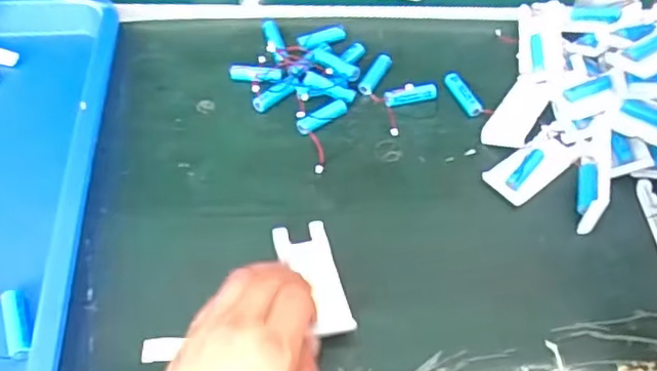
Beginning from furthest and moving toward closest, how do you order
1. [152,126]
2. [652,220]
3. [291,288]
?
[152,126] → [652,220] → [291,288]

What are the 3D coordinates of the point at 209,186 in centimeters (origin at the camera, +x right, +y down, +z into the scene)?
(-10.2, 0.0, 53.2)

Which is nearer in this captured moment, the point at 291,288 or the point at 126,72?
the point at 291,288

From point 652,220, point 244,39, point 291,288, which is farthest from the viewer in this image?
point 244,39

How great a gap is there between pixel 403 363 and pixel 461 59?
1.056 feet

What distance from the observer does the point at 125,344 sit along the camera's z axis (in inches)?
17.65

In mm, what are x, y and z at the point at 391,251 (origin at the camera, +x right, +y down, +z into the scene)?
(51, 53, 499)

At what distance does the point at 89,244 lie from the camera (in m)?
0.484

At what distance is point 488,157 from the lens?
0.554m

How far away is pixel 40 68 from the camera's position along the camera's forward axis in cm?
60.2

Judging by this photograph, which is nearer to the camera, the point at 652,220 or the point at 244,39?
the point at 652,220

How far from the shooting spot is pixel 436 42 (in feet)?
2.096

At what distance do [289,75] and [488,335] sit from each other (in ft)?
0.964

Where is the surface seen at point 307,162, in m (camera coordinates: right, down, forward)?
(-0.018, -0.020, 0.544)

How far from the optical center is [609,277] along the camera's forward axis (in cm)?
49.3

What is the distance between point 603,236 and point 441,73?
219 mm

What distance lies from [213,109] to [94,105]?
10.7 centimetres

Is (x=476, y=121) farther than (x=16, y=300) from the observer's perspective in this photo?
Yes

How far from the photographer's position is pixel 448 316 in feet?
1.591

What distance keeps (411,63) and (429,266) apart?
0.225m

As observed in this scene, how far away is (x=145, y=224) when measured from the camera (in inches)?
19.85

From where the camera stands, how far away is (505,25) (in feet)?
2.121
